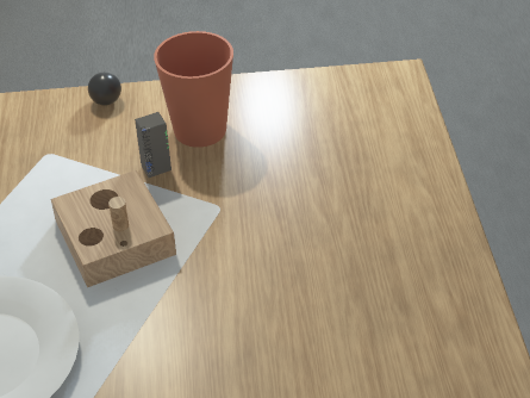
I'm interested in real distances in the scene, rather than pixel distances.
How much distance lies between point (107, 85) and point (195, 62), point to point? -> 11.2 centimeters
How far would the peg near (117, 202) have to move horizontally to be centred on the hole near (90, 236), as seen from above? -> 3.2 centimeters
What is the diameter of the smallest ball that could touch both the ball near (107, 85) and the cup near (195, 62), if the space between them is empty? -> 7.4 centimeters
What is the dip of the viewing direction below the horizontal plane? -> 44°
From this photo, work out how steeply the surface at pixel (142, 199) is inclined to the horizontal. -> 0°
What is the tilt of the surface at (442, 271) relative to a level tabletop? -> 0°
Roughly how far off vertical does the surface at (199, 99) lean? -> 7°
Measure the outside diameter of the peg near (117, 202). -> 1.6 centimeters
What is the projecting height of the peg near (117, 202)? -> 3.2 centimeters
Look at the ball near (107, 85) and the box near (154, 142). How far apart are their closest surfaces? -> 10.7 centimeters
